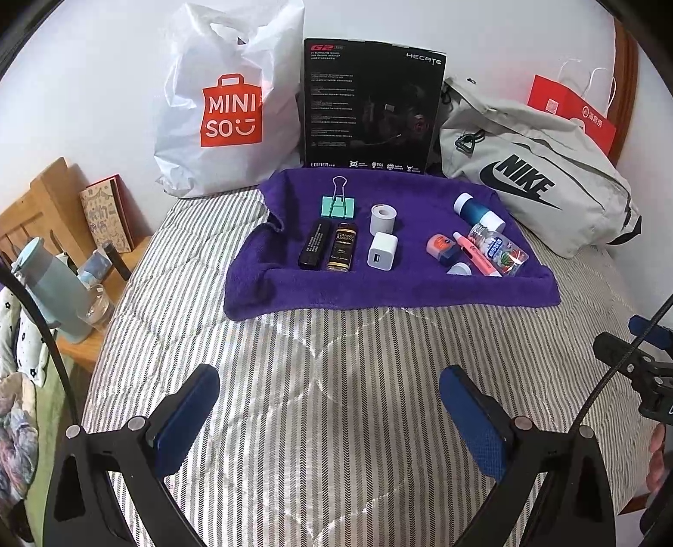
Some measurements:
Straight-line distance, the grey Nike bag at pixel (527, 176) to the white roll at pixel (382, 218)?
roughly 25.5 cm

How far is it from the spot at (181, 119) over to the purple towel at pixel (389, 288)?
Around 35.8 cm, point to point.

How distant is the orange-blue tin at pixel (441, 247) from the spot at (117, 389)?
I get 37.8 cm.

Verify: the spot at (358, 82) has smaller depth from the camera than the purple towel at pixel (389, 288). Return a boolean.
False

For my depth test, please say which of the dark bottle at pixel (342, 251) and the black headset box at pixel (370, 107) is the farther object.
The black headset box is further away.

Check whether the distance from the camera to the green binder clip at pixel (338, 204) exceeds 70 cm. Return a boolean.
False

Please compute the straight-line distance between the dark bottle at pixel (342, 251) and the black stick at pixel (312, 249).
I get 3.2 cm.

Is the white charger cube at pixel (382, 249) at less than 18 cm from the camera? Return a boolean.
False

